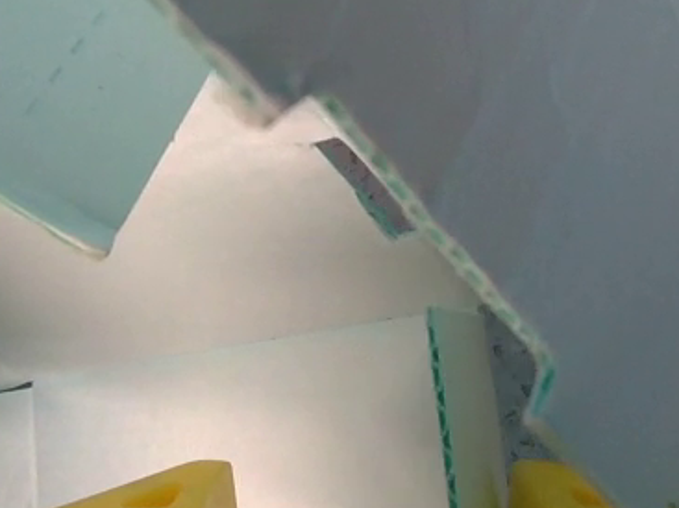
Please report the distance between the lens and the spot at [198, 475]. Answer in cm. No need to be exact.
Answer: Approx. 9 centimeters
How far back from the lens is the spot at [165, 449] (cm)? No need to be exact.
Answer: Approx. 18 centimeters
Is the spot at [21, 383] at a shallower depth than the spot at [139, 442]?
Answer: No
